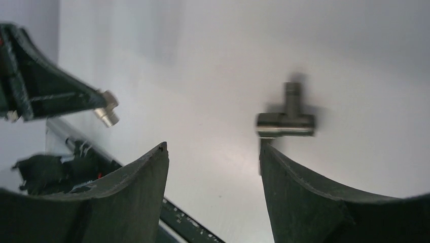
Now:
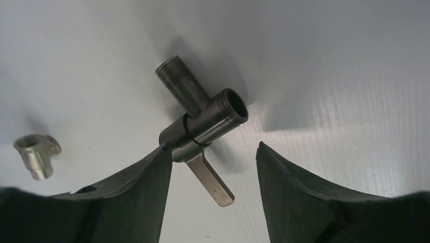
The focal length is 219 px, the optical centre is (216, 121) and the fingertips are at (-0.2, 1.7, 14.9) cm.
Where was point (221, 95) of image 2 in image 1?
[311, 116]
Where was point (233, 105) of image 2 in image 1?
[313, 125]
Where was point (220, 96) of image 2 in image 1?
[310, 116]
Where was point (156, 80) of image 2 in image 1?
[274, 86]
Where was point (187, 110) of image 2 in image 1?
[286, 111]
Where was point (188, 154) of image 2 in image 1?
[267, 133]
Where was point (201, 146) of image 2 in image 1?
[279, 133]
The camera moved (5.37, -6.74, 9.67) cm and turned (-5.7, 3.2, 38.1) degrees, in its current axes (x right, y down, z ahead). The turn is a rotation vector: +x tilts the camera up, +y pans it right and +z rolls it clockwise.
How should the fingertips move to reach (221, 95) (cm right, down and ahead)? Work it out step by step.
Match in image 1: (311, 116)
Lens distortion: small
Without the rotation = (311, 116) rotated by (5.7, -3.2, -38.1) degrees = (269, 42)
Parallax in y = 42 − 95 = -53 px
Pixels from centre = 42 − 121 = -79 px
Depth = (focal length × move down − pixels from centre × move ahead) / parallax = (219 × (-6.74) − (-79) × 9.67) / (-53) = (-1476.06 − (-763.93)) / (-53) = -712.13 / (-53) = 13.4 cm
Right of the camera = (x − centre x) × depth / focal length = (221 − 216) × 13.4 / 219 = 0.3 cm
Down from the camera = (y − centre y) × depth / focal length = (95 − 121) × 13.4 / 219 = -1.6 cm
Offset = (right, down, depth) − fingertips = (0.3, -1.6, 13.4) − (-0.2, 1.7, 14.9) = (0.5, -3.3, -1.5) cm
Between the fingers? no
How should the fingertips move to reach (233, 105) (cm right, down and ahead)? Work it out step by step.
Match in image 1: (313, 125)
Lens distortion: small
Without the rotation = (313, 125) rotated by (5.7, -3.2, -38.1) degrees = (276, 48)
Parallax in y = 48 − 105 = -57 px
Pixels from centre = 48 − 121 = -73 px
Depth = (focal length × move down − pixels from centre × move ahead) / parallax = (219 × (-6.74) − (-73) × 9.67) / (-57) = (-1476.06 − (-705.91)) / (-57) = -770.15 / (-57) = 13.5 cm
Right of the camera = (x − centre x) × depth / focal length = (233 − 216) × 13.5 / 219 = 1.0 cm
Down from the camera = (y − centre y) × depth / focal length = (105 − 121) × 13.5 / 219 = -1.0 cm
Offset = (right, down, depth) − fingertips = (1.0, -1.0, 13.5) − (-0.2, 1.7, 14.9) = (1.2, -2.7, -1.4) cm
Between the fingers? no
